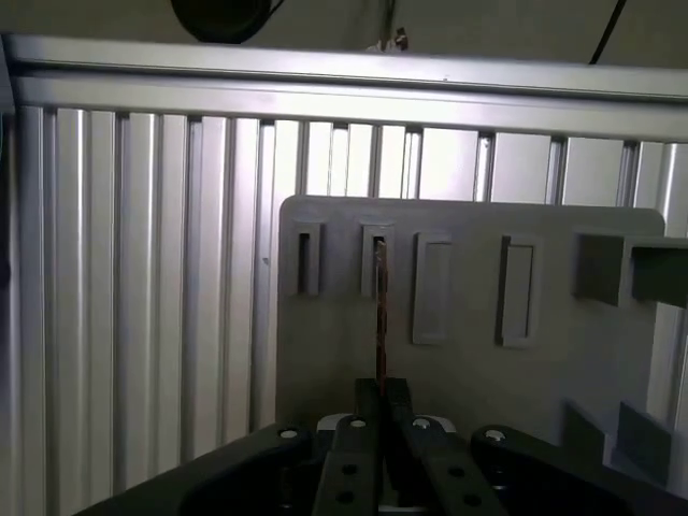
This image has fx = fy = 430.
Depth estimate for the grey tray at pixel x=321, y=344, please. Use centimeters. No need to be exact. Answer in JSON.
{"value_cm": 23}

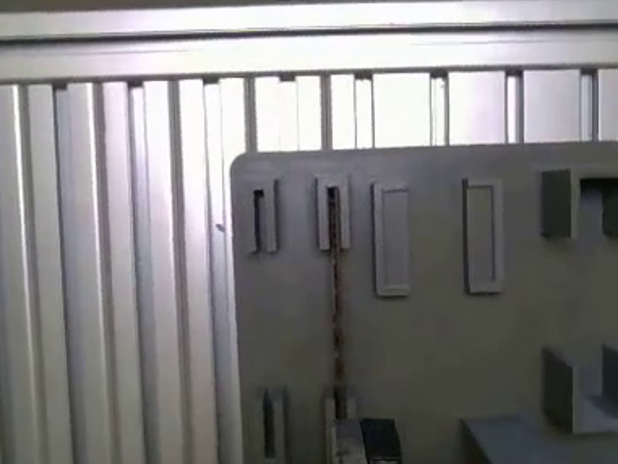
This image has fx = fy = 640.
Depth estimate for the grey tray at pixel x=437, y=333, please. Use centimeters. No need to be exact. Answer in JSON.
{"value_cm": 33}

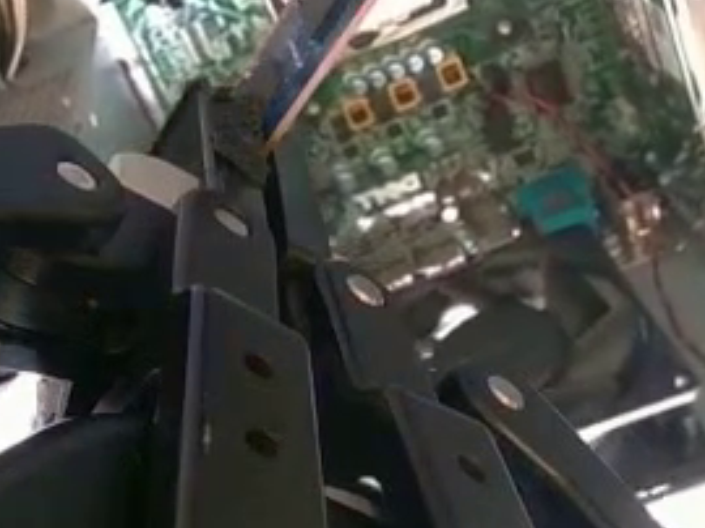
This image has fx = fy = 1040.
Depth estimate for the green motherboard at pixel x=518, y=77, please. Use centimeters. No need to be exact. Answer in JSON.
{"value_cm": 39}

